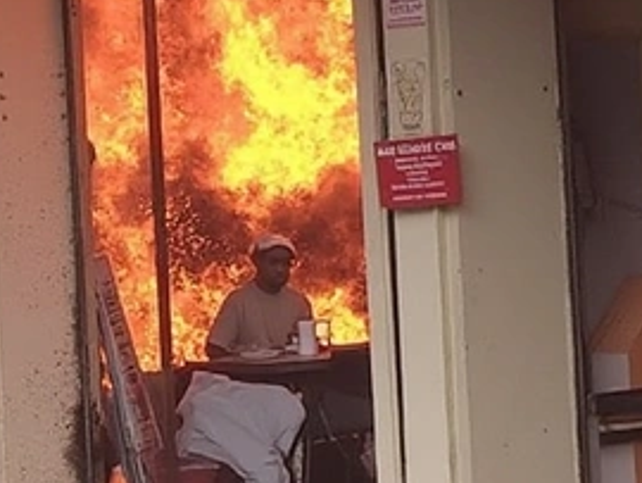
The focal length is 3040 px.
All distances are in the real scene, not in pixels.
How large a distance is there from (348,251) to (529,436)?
3807mm

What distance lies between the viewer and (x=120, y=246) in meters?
11.4

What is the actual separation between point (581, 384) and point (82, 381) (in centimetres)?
209

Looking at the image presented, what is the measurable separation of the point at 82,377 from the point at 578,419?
2091 millimetres

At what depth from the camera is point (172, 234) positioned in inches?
483

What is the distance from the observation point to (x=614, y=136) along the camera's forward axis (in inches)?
389

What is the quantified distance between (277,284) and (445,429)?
3.90 m

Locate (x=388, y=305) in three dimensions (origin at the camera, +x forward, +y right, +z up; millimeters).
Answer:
(9029, 201, -190)

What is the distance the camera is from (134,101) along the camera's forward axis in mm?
11509

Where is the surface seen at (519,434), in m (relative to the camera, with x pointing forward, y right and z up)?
(8.95, 0.58, -0.57)

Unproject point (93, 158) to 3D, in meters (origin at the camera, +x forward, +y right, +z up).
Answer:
(11.03, -0.83, 0.30)

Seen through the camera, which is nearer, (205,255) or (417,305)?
(417,305)

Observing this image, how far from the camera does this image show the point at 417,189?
8.87 m

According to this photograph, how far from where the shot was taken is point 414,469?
8948 mm

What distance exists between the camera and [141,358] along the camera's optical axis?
11469mm

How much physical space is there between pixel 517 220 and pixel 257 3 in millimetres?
3744

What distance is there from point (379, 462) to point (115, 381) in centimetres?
184

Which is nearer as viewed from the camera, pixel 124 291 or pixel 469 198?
pixel 469 198

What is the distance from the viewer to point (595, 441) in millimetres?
9264

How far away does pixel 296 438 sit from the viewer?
1150cm

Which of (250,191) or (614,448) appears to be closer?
(614,448)
